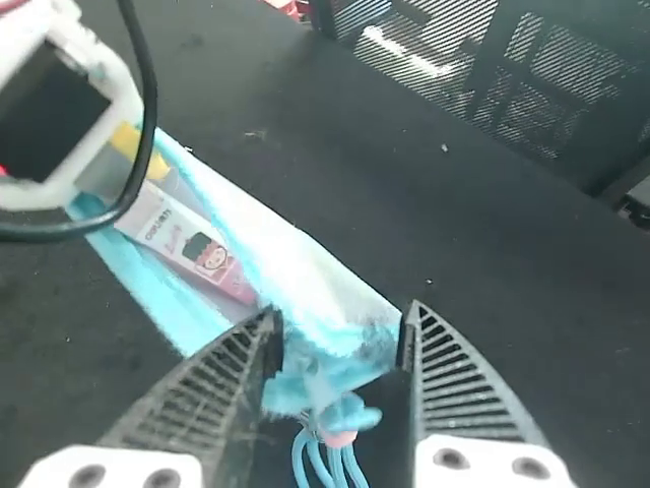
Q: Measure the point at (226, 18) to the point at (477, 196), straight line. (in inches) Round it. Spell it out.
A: Thirteen inches
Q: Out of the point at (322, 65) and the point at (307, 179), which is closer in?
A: The point at (307, 179)
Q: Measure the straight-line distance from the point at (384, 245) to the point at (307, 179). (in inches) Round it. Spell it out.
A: Three inches
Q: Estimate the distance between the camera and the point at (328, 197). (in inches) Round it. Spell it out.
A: Fourteen inches
